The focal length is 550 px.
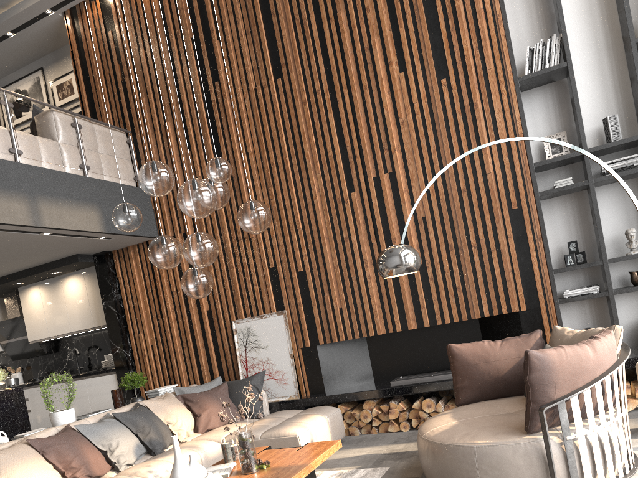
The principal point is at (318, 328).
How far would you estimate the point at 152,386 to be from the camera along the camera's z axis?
6.98 meters

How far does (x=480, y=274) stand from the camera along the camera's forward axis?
527 centimetres

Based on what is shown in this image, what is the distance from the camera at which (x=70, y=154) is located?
18.9ft

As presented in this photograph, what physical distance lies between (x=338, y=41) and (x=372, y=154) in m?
1.22

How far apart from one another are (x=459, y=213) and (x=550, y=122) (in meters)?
1.29

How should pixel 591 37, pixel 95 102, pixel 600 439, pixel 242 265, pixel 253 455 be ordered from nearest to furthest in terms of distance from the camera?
pixel 600 439, pixel 253 455, pixel 591 37, pixel 242 265, pixel 95 102

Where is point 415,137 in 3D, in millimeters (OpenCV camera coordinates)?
(950, -1882, 5383)

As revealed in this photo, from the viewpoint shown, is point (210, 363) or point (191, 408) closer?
point (191, 408)

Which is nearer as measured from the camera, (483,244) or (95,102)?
(483,244)

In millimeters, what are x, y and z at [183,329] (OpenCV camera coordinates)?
(-1672, 23, 6729)

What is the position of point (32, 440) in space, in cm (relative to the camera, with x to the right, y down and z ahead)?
(-213, 84, 405)

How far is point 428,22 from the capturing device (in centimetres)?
526

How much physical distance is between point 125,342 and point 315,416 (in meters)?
3.10

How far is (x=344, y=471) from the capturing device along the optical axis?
449 centimetres

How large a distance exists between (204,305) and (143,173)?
132 inches

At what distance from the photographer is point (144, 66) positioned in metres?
6.57

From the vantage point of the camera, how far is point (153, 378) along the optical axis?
6.95 meters

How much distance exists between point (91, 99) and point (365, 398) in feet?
16.9

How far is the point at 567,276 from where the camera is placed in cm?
543

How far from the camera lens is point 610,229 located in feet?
17.2

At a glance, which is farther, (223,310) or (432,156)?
(223,310)

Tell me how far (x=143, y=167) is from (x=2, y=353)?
694 centimetres

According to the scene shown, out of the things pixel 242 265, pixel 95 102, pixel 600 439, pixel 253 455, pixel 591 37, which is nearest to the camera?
pixel 600 439
